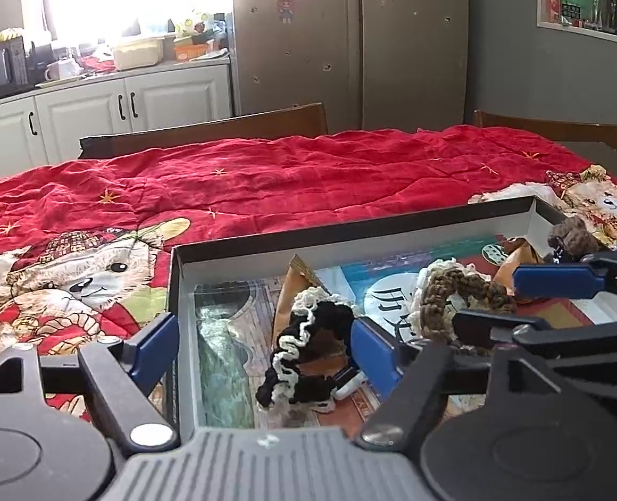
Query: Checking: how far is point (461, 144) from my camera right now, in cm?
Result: The camera is 56.1 cm from point (461, 144).
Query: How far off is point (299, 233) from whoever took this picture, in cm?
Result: Estimated at 28.1 cm.
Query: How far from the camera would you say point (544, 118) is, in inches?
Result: I'd say 44.8 in.
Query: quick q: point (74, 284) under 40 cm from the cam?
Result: Yes
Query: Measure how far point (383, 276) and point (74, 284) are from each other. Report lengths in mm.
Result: Roughly 244 mm.
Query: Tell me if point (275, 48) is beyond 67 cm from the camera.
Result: Yes
